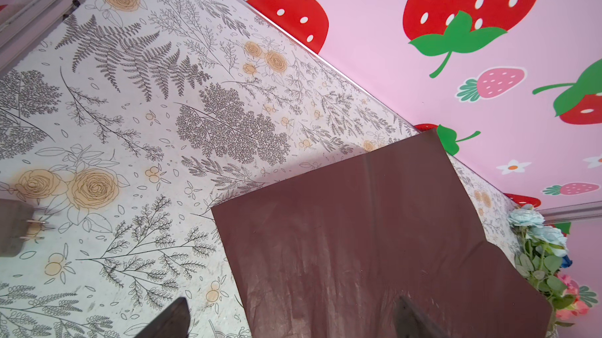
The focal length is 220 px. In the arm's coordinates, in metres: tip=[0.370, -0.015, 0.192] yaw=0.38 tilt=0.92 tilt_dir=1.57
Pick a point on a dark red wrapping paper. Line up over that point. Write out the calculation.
Dark red wrapping paper: at (365, 232)
Spot straight below the gripper: (219, 287)
Offset right in the picture: about 0.221 m
Offset up in the picture: about 0.070 m
Picture right, in the arm's axes = (cos(yaw), sin(yaw)) = (cos(0.38), sin(0.38)) = (0.929, 0.371)
Picture up, in the arm's axes = (-sin(yaw), cos(yaw)) = (-0.371, 0.929)
Move = offset right * picture right + offset up * picture up = 0.221 * (0.929, 0.371) + 0.070 * (-0.371, 0.929) = (0.179, 0.147) m
Target = tip + move = (0.370, -0.015) + (0.179, 0.147) = (0.549, 0.132) m
Length of the move = sqrt(0.179^2 + 0.147^2) = 0.232 m
Lined up before moving (within 0.02 m)? 0.232 >= 0.02, so no
